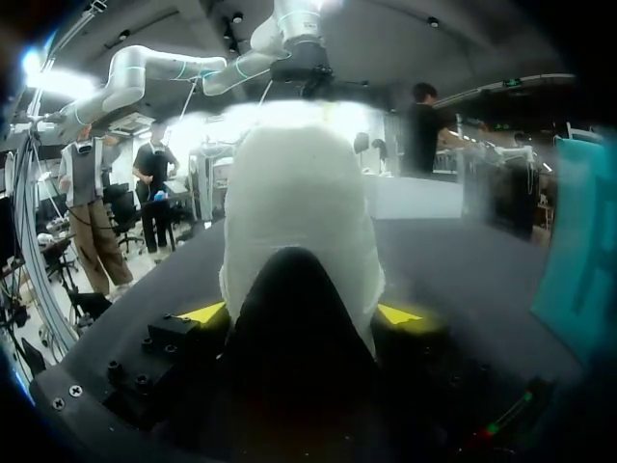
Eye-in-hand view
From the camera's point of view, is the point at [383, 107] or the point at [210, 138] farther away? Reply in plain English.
Between the point at [210, 138] and the point at [383, 107], the more distant from the lens is the point at [383, 107].
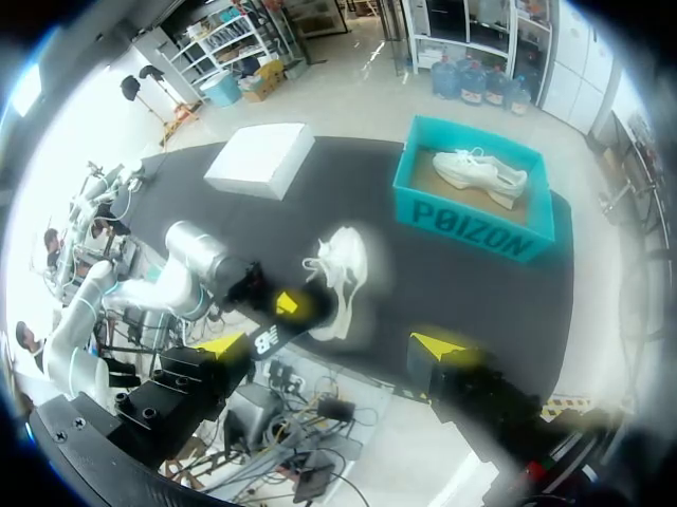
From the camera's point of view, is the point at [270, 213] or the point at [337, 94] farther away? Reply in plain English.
Between the point at [337, 94] and the point at [270, 213], the more distant from the lens is the point at [337, 94].
